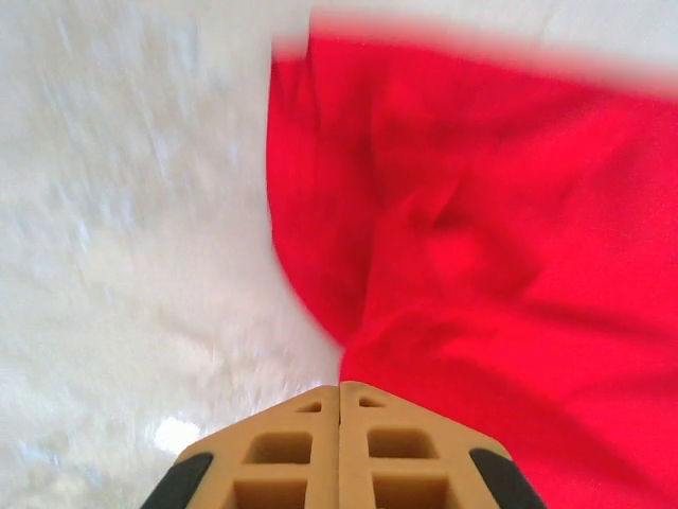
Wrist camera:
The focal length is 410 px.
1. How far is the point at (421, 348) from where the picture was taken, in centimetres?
17.5 centimetres.
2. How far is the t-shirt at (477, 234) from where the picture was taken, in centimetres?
17.5 centimetres.
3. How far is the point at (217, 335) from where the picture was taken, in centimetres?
17.4 centimetres.
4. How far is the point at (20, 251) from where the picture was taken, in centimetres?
17.1 centimetres.
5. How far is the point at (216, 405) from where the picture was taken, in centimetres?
17.4 centimetres.
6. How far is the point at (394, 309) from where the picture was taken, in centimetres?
17.0 centimetres.
